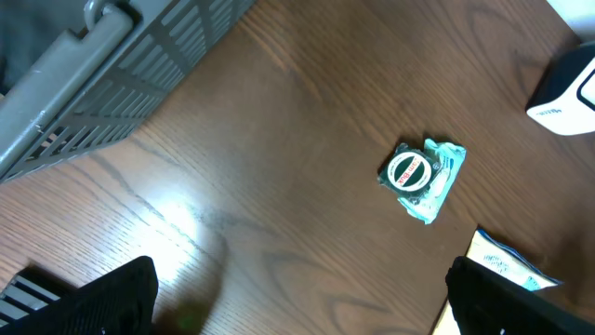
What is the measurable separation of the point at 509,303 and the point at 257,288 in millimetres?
394

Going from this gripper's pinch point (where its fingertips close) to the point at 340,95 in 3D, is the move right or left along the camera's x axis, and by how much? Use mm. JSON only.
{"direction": "right", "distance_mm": 58}

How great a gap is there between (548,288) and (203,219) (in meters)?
0.60

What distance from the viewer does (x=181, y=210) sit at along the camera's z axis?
391mm

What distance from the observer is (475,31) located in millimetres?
450

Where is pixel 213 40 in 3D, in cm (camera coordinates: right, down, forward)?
(-9.4, -13.9, 32.9)

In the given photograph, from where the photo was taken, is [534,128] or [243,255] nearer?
[243,255]

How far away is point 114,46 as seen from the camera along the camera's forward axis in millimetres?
145

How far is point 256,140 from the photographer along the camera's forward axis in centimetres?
40.1

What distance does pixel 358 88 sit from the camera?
1.382 feet

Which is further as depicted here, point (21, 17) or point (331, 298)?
point (331, 298)

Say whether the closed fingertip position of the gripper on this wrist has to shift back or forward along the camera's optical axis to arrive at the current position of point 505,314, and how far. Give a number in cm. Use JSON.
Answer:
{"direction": "back", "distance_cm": 2.9}

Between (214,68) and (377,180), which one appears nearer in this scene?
(214,68)

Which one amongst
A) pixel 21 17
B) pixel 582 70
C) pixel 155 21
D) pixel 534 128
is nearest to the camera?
pixel 155 21

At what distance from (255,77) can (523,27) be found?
1.401ft

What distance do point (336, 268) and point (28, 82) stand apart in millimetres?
399

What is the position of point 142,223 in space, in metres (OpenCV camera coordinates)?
(-0.200, 0.071, 0.383)

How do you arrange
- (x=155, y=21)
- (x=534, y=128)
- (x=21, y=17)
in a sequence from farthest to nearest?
(x=534, y=128), (x=21, y=17), (x=155, y=21)

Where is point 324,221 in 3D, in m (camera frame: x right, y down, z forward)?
(0.036, 0.077, 0.431)

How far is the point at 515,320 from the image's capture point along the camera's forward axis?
0.209 feet

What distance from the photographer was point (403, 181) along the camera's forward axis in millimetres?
414

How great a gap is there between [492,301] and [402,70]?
0.41 meters

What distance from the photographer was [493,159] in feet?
1.56

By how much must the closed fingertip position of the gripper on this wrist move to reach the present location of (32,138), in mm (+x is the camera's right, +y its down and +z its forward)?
(-128, -48, 49)

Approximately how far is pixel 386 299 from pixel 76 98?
18.16 inches

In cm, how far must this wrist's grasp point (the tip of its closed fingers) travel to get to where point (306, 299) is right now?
37.5

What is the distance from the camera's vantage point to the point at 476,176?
47.3cm
